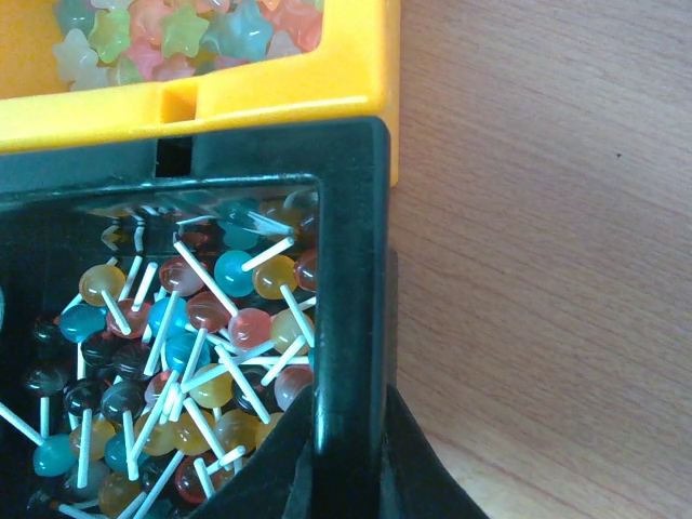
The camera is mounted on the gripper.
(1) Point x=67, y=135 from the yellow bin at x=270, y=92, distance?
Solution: 46 mm
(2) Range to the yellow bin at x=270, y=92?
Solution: 77 mm
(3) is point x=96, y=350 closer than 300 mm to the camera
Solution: yes
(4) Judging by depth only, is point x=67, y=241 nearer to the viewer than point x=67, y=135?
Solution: no
